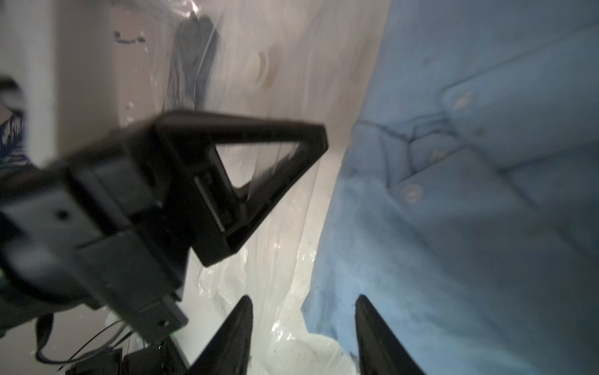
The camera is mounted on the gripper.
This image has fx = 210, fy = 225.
**Is point [252, 297] or point [390, 234] the nearer one? Tell me briefly.**
Point [390, 234], by the look of it.

**Please compare point [474, 93] and point [201, 224] and say which is nearer to the camera. Tell me briefly.**
Point [201, 224], it seems.

**Tell me the distance between point [474, 93] and point [240, 123]. Tell me briefly.**
That's roughly 12.0 centimeters.

**Estimate how far from the lens point [316, 52] is. Tell me briefly.**
About 22.6 centimeters.

